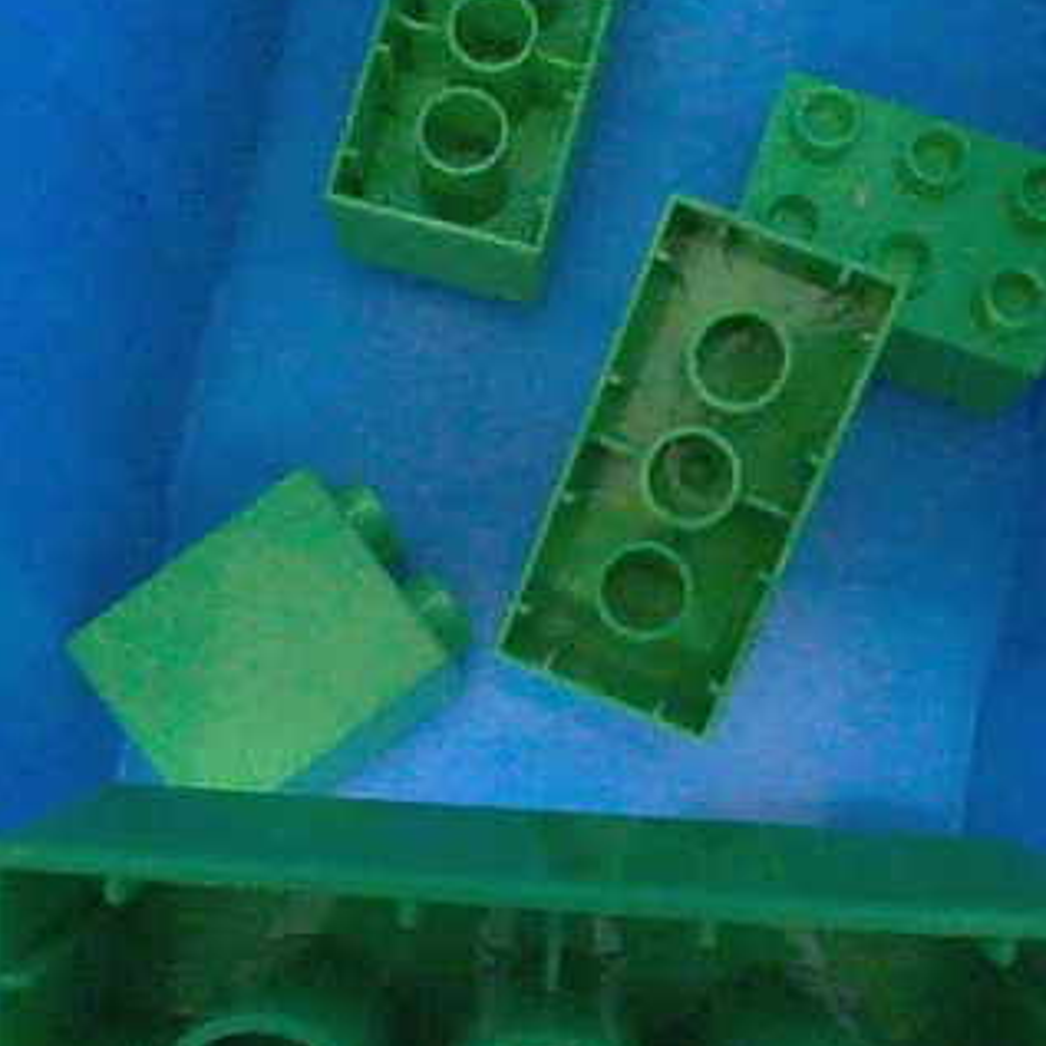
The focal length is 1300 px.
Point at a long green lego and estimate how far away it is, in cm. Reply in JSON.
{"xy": [480, 67], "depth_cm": 18.0}
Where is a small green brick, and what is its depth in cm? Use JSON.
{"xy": [965, 216], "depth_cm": 18.3}
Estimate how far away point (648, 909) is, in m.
0.069
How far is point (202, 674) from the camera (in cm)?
16.4
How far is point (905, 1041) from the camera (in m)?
0.086
